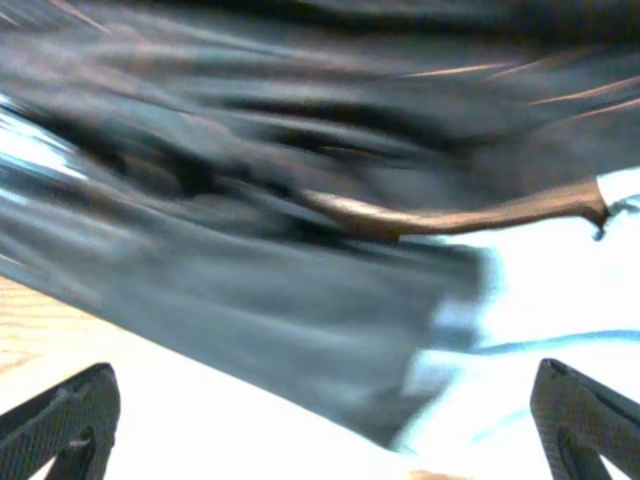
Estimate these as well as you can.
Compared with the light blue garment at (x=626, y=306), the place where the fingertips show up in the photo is lower.
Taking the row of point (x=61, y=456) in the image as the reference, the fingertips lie above it.
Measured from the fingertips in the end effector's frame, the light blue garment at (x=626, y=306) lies 169 millimeters right, 63 millimeters down and 131 millimeters forward.
